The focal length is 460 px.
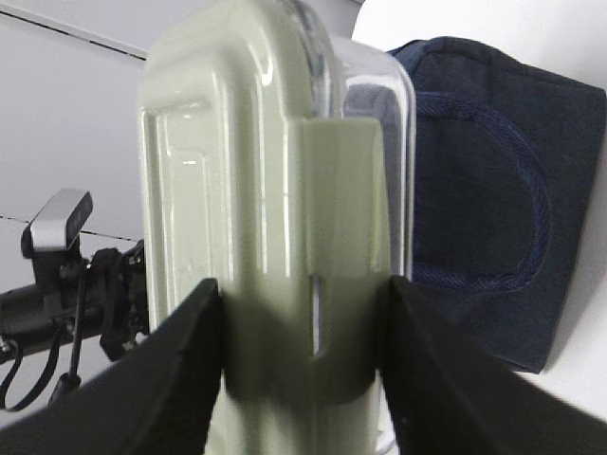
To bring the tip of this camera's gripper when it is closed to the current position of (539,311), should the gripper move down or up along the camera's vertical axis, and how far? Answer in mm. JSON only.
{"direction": "down", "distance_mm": 51}

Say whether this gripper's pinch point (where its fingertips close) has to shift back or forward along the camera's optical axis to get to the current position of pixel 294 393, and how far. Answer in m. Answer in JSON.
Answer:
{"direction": "back", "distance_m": 0.029}

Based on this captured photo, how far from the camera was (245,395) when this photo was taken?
0.328 ft

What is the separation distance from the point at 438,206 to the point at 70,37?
83.3 centimetres

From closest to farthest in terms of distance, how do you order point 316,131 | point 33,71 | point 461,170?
1. point 316,131
2. point 461,170
3. point 33,71

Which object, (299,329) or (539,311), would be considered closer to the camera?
(299,329)

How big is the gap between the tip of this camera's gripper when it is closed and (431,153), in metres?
0.205

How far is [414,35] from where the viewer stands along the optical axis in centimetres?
65.1

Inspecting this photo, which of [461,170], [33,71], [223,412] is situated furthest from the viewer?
[33,71]

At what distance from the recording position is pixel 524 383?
7.4 cm

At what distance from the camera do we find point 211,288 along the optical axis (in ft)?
0.350

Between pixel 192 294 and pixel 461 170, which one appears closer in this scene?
pixel 192 294

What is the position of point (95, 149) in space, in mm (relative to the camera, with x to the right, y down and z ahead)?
(-412, -119, 919)

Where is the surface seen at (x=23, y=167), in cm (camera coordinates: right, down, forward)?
(-53.7, -8.1, 89.2)

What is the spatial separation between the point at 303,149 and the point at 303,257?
0.020 metres

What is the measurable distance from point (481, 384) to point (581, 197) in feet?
1.105

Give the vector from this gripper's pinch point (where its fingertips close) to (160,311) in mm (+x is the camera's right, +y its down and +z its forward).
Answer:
(-47, 8, 34)

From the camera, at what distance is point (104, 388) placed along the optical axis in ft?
0.234

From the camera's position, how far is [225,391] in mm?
106

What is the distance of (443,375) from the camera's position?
7.5 cm

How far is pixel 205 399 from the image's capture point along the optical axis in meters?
0.095

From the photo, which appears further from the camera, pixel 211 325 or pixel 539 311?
pixel 539 311

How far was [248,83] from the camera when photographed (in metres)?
0.088

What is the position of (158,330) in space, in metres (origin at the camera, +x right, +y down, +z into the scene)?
(-0.028, 0.023, 0.090)

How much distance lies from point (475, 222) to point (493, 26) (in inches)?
12.42
